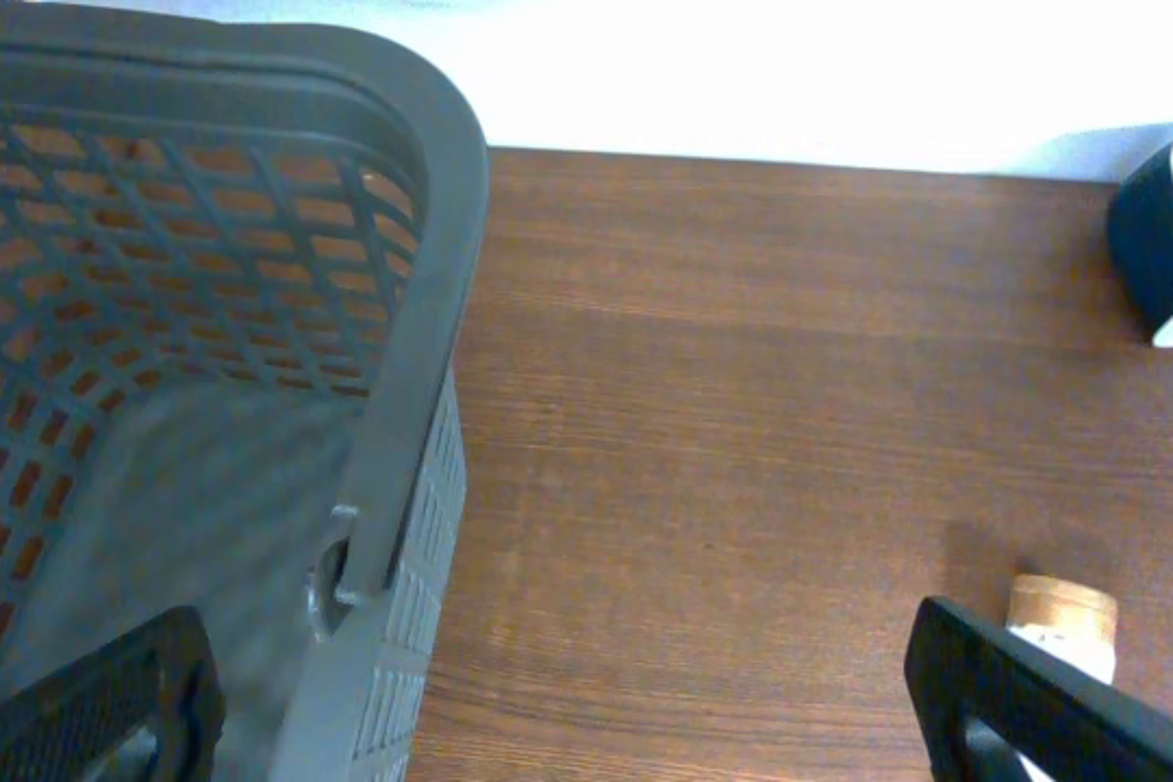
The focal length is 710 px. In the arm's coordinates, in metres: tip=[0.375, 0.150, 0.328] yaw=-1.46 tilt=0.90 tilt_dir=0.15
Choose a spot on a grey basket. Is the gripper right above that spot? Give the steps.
Grey basket: pixel (270, 137)
Where the gripper would land: (591, 709)
Error right in the picture ~ -0.107 m
Error up in the picture ~ 0.175 m
Picture right, in the arm's axes = (cos(yaw), sin(yaw)) = (cos(-1.46), sin(-1.46)) = (0.111, -0.994)
Picture up, in the arm's axes = (-sin(yaw), cos(yaw)) = (0.994, 0.111)
Move = error right * picture right + error up * picture up = -0.107 * (0.111, -0.994) + 0.175 * (0.994, 0.111) = (0.162, 0.126) m
Target = tip + move = (0.375, 0.150) + (0.162, 0.126) = (0.537, 0.276) m
Distance to move = sqrt(0.162**2 + 0.126**2) = 0.205 m
Lined up (within 0.02 m)? 0.205 >= 0.02, so no
